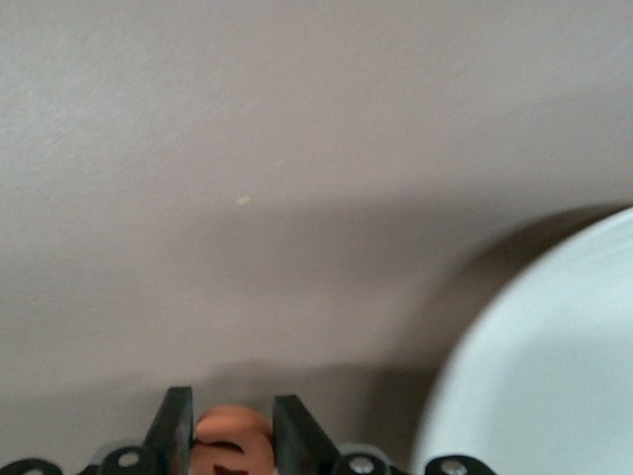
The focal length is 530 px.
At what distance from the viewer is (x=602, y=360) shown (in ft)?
0.633

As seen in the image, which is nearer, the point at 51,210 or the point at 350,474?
the point at 350,474

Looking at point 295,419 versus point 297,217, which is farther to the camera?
point 297,217

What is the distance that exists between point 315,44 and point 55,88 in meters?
0.089

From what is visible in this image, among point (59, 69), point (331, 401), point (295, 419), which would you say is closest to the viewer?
point (295, 419)

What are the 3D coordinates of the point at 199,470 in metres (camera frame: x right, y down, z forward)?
(-0.034, 0.068, 0.153)

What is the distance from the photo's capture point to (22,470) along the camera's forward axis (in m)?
0.107

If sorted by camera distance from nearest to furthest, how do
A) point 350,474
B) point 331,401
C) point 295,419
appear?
point 350,474 → point 295,419 → point 331,401

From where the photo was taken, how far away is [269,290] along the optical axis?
0.615ft

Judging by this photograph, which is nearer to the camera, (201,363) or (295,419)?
(295,419)

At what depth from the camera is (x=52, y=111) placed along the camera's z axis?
0.174 m

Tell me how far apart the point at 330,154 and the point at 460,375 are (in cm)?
8.4

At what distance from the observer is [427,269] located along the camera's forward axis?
19.0 cm

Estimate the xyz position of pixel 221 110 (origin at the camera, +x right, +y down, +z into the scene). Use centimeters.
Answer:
(-3.2, -4.3, 17.8)

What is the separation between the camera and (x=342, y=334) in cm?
19.1

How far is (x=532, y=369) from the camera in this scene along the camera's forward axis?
0.190 metres

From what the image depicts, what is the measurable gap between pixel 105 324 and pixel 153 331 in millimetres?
17

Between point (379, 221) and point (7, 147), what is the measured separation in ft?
0.430

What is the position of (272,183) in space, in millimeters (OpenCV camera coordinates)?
(-15, -19, 183)

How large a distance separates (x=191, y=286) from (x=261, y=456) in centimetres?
6.3

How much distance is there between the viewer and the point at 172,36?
174 mm

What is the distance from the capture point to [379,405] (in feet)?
0.641
